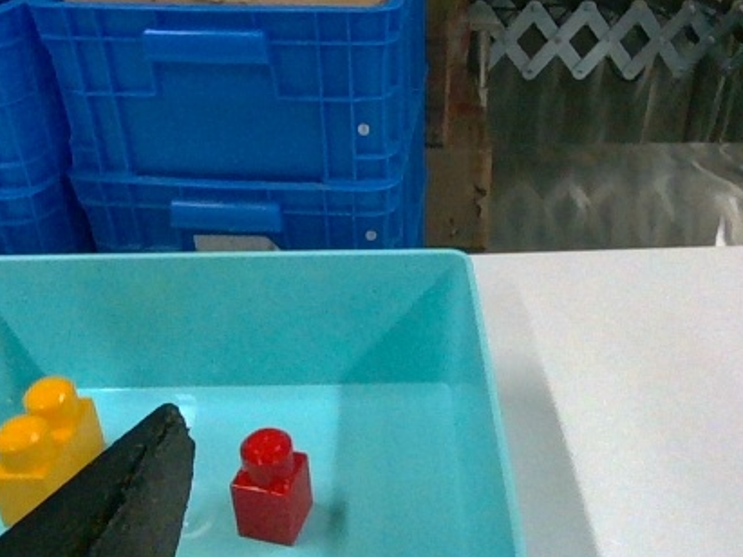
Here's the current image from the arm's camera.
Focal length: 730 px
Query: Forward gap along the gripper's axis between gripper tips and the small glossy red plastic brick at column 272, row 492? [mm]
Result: Approximately 173mm.
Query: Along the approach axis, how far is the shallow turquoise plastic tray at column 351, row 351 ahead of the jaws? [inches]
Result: Approximately 11.9in.
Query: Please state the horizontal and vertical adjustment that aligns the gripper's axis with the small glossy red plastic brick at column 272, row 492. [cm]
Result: The gripper should go 8.5cm left and 21.7cm down.
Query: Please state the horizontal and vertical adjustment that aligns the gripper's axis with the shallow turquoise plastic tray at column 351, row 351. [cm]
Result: Go 5.9cm left and 23.0cm down.
